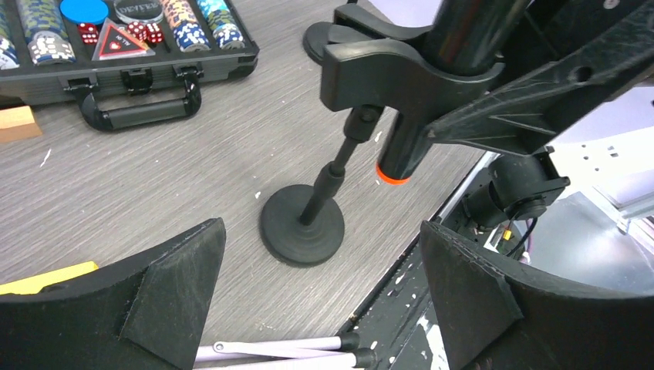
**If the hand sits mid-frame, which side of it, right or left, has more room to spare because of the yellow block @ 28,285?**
right

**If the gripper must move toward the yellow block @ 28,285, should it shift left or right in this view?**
left

